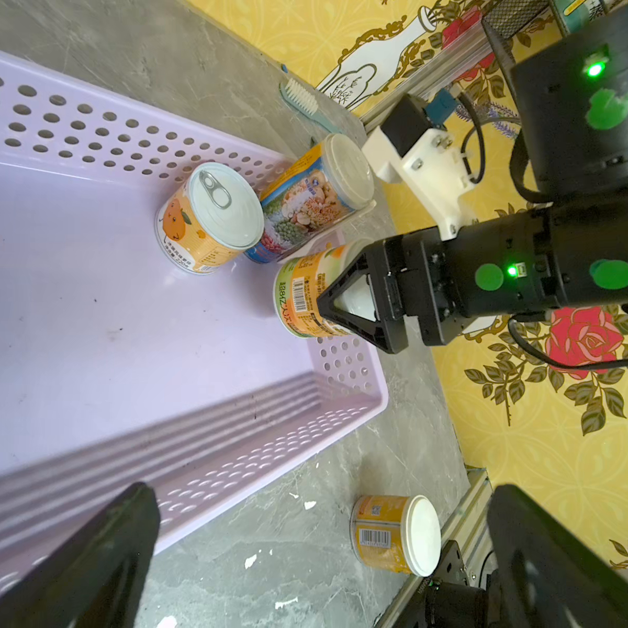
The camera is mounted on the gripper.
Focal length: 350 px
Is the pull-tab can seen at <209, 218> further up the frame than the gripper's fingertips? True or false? True.
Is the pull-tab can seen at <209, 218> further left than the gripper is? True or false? True
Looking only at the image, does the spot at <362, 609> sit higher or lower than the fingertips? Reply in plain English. In the image, the spot at <362, 609> appears lower than the fingertips.
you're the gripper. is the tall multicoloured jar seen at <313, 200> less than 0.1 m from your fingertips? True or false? False
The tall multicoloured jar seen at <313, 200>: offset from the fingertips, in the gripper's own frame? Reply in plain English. In the end effector's own frame, reaching the tall multicoloured jar seen at <313, 200> takes a move of 0.003 m to the left, 0.024 m up and 0.262 m forward.
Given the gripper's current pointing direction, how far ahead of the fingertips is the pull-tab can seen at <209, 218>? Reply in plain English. The fingertips would come level with the pull-tab can seen at <209, 218> after a forward move of 0.223 m.
